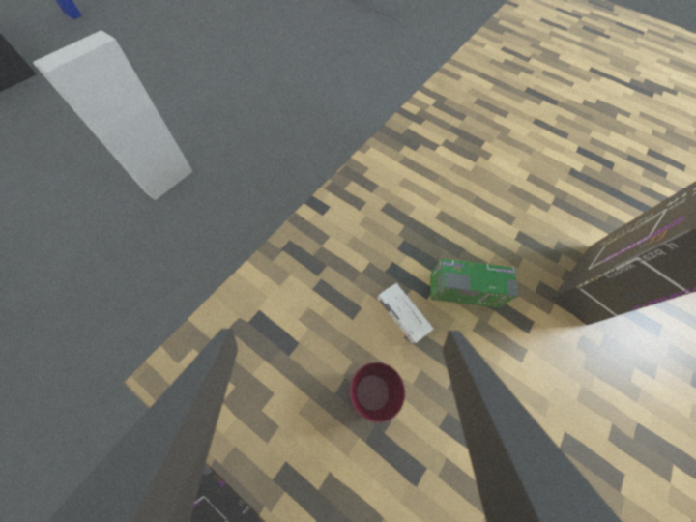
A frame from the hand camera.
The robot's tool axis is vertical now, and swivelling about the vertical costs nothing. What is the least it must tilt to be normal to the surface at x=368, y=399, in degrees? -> ~0°.
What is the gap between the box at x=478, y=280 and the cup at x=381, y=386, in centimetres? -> ~10 cm.
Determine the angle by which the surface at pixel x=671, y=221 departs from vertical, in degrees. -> ~0°.
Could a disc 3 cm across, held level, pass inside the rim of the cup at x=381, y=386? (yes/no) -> Yes.
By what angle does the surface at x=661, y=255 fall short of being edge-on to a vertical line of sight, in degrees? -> ~0°.
